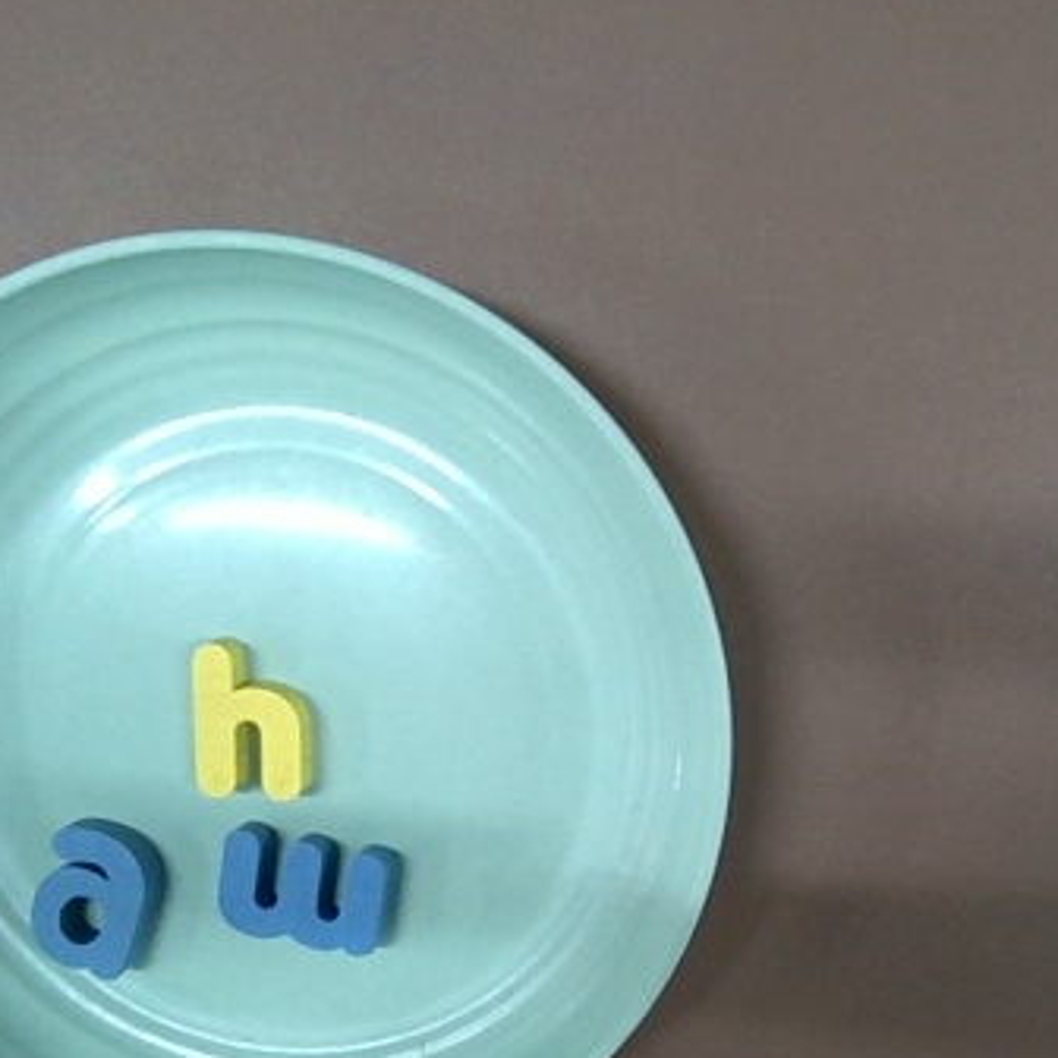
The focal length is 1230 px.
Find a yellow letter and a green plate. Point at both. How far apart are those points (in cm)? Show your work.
Yellow letter: pixel (231, 706), depth ≈ 26.0 cm
Green plate: pixel (168, 445), depth ≈ 25.7 cm
Offset across the image ≈ 5.7 cm
Depth offset = 26.0 - 25.7 = 0.3 cm
Total distance = √(offset across the image² + depth offset²) = √(5.7² + 0.3²) = 5.7 cm
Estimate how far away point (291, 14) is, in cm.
24.8
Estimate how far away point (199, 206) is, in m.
0.254
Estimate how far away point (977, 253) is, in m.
0.253
